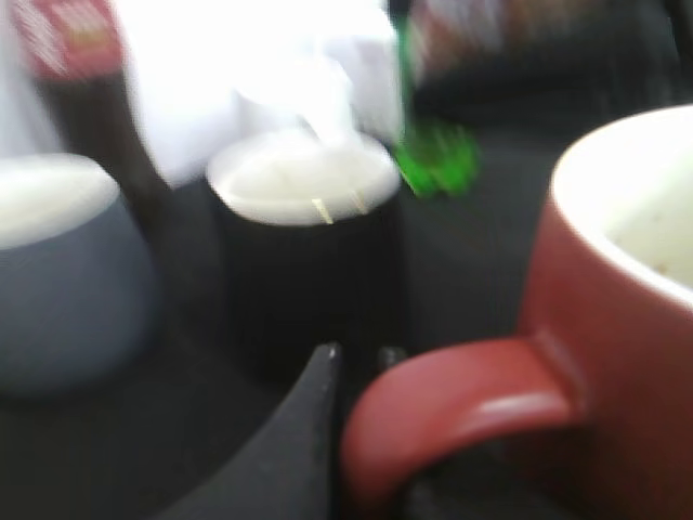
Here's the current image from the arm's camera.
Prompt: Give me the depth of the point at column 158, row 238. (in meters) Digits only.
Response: 0.356

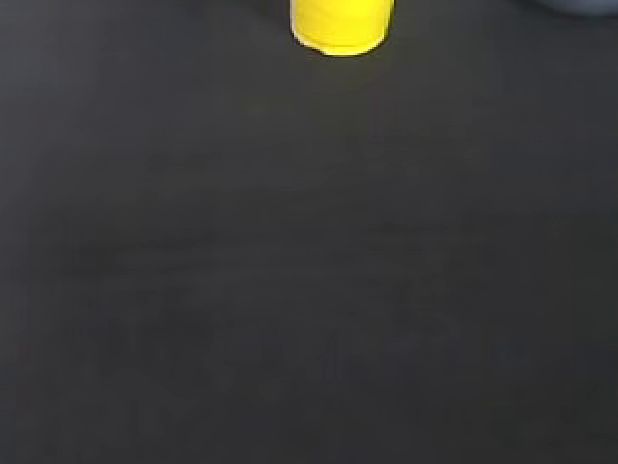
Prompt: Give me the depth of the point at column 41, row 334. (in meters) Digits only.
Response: 0.343

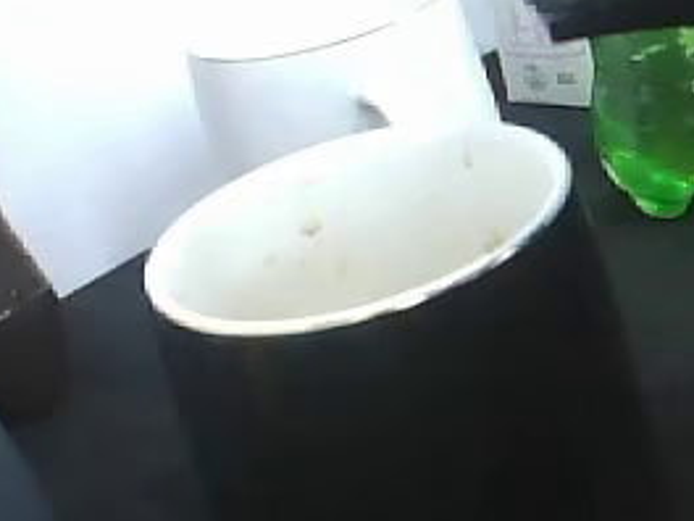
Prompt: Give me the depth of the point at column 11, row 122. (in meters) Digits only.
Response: 0.429

